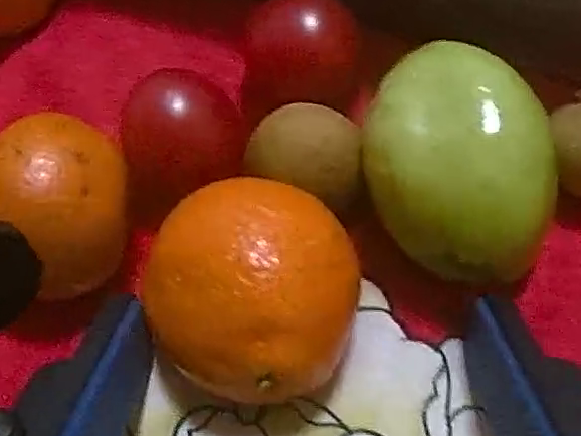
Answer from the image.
### A puck slides from the green apple near (459, 168) horizontally toward the left border of the image. Will it go over the image's central vertical line?
yes

### To turn away from the green apple near (459, 168), should the wrist camera pan right or left?
left

